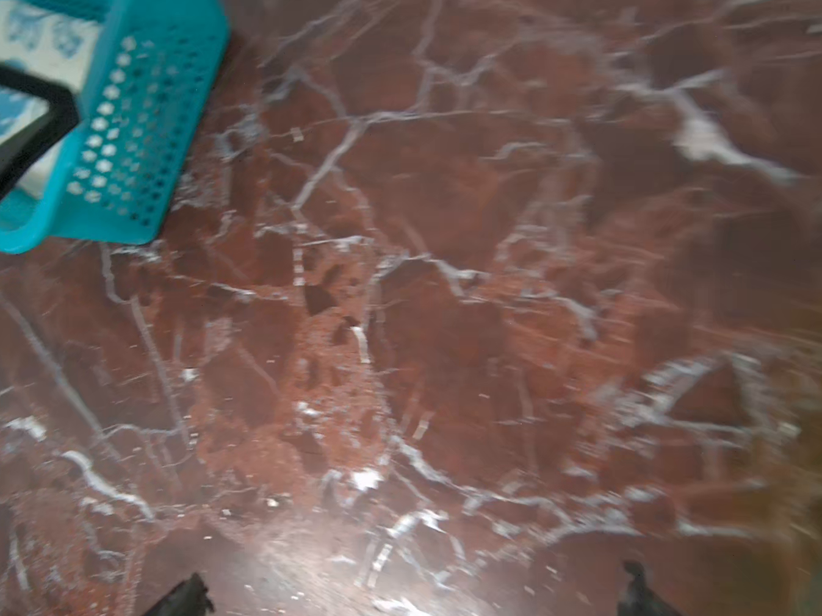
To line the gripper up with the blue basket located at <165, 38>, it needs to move 0.16 meters to the left.
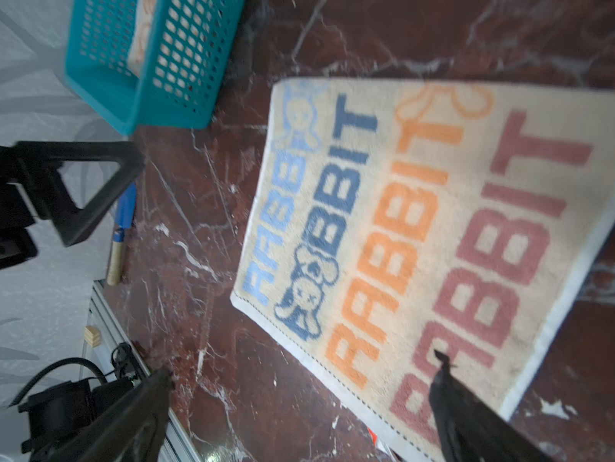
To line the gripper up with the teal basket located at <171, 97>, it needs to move 0.14 meters to the left.
